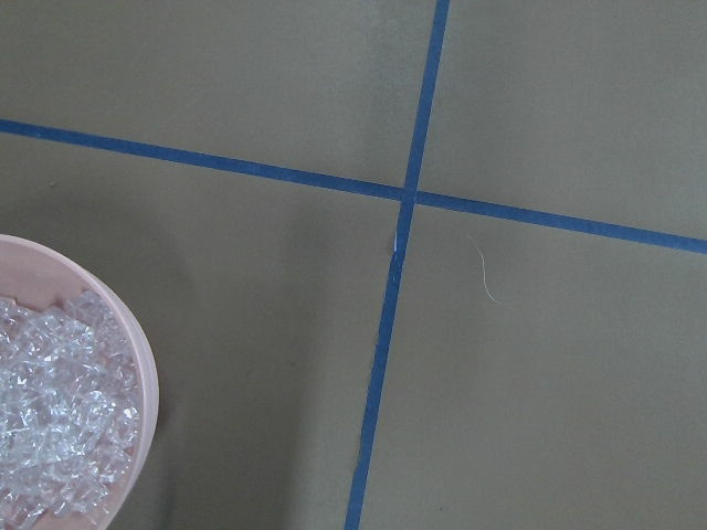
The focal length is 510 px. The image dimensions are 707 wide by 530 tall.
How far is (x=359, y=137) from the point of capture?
1.292 feet

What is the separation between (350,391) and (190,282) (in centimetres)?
14.4

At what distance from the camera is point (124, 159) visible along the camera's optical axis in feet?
1.285

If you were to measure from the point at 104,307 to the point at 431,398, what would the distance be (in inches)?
9.27

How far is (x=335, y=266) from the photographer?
0.383 meters

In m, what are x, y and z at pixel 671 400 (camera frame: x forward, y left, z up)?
(0.373, -0.232, -0.101)

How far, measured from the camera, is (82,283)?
13.30 inches

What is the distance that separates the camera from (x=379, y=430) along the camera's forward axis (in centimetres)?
37.1

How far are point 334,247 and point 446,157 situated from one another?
11.1cm

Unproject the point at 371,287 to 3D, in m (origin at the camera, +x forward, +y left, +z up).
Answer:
(0.382, -0.013, -0.018)

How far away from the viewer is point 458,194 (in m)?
0.389

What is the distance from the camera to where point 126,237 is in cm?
38.5

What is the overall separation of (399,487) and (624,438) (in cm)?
16.8

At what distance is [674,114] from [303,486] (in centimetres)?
39.8

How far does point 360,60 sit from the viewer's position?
1.314 feet

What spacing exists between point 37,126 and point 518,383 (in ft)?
1.363

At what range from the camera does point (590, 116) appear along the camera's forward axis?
1.297 ft

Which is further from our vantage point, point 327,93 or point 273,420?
point 327,93

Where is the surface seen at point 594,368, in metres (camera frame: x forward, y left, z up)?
(0.376, -0.177, -0.077)
